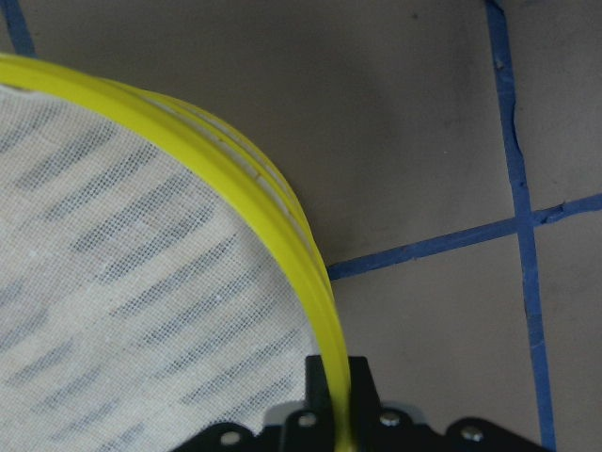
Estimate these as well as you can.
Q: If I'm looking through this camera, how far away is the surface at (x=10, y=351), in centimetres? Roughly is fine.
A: approx. 16 cm
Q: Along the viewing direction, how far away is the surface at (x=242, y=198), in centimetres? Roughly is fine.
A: approx. 12 cm
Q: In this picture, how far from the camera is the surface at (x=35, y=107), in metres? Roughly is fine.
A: approx. 0.14 m
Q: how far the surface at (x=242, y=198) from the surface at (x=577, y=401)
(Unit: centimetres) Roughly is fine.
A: approx. 30 cm
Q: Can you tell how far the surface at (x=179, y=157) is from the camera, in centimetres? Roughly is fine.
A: approx. 12 cm
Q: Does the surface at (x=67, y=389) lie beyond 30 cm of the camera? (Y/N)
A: N
